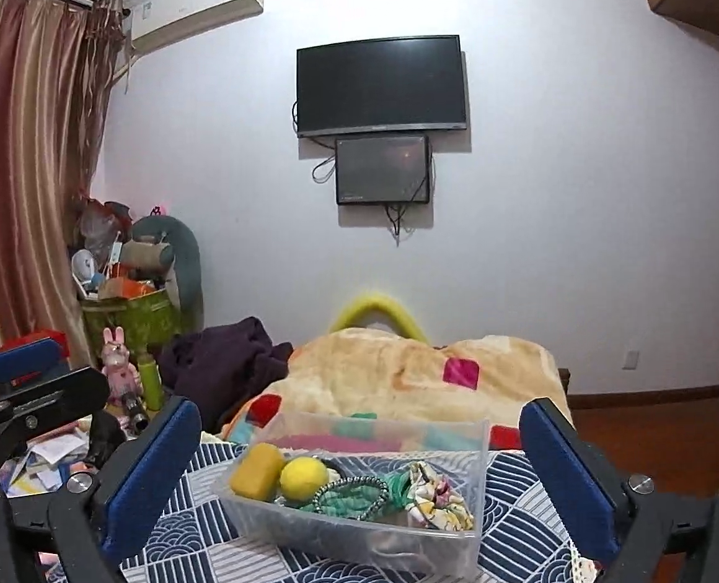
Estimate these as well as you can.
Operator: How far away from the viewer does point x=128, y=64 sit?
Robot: 170.1 centimetres
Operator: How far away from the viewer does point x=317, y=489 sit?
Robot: 32.0 centimetres
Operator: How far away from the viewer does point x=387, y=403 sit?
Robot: 76.9 centimetres
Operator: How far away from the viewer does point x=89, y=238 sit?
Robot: 169.1 centimetres
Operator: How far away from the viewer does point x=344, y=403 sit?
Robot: 81.0 centimetres
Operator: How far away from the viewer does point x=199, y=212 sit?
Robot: 178.7 centimetres
